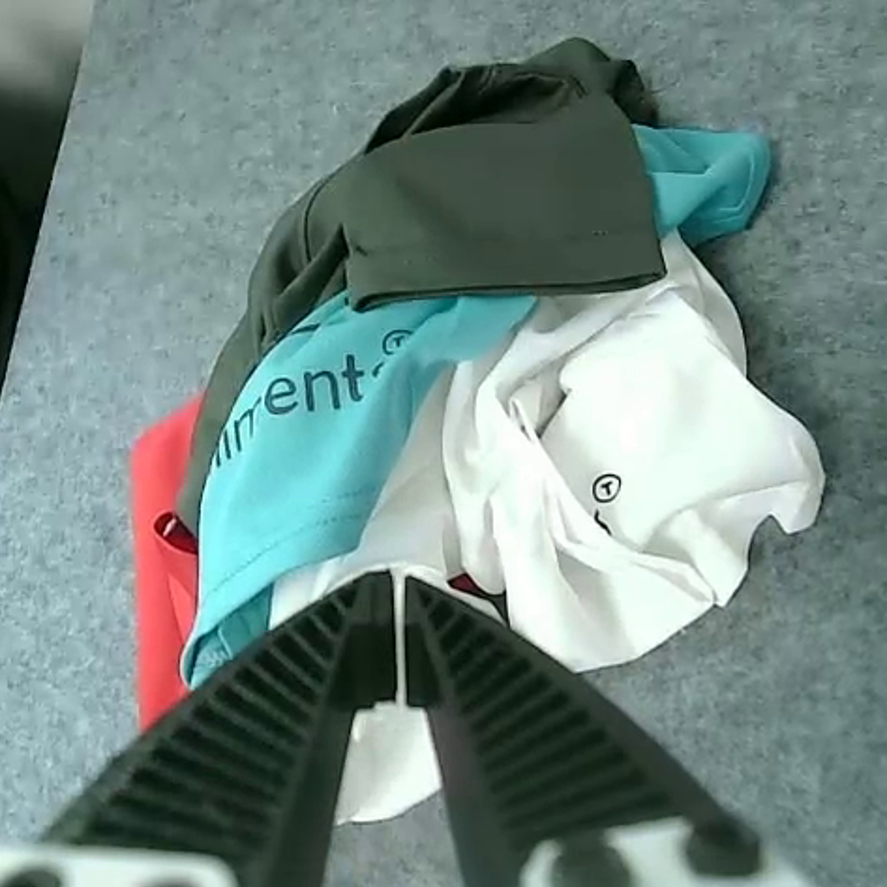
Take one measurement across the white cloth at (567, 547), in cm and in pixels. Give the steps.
Physical size ≈ 12.2 cm
Edge pixels: (439, 379), (646, 651)
Apparent size = √((646 - 439)² + (651 - 379)²) = 342 px
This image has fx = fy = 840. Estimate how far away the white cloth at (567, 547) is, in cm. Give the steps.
Depth = focal length × physical size / apparent size = 840 × 12.2 / 342 = 30.0 cm
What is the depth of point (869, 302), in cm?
30.7
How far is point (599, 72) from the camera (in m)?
0.334
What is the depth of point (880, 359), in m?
0.301
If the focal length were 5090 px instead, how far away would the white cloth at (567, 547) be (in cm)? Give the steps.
Depth = focal length × physical size / apparent size = 5090 × 12.2 / 342 = 181.6 cm
